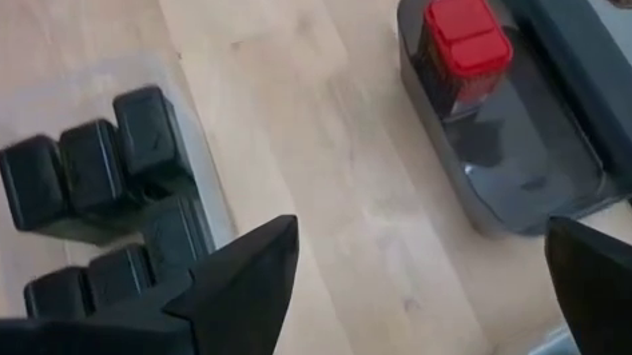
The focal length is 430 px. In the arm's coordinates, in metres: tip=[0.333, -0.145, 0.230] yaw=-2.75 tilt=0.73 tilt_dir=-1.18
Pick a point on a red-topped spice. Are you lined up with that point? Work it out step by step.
Red-topped spice: at (465, 48)
Where the gripper would land, going straight down: (396, 292)
Gap right in the picture ≈ 0.046 m
Gap up in the picture ≈ 0.154 m
Picture right, in the arm's axes = (cos(yaw), sin(yaw)) = (cos(-2.75), sin(-2.75)) = (-0.924, -0.382)
Picture up, in the arm's axes = (-sin(yaw), cos(yaw)) = (0.382, -0.924)
Move = gap right × picture right + gap up × picture up = 0.046 × (-0.924, -0.382) + 0.154 × (0.382, -0.924) = (0.016, -0.160) m
Target = tip + move = (0.333, -0.145) + (0.016, -0.160) = (0.349, -0.305) m
Length of the move = √(0.016² + (-0.160)²) = 0.161 m
Lined up (within 0.02 m)? 0.161 ≥ 0.02, so no
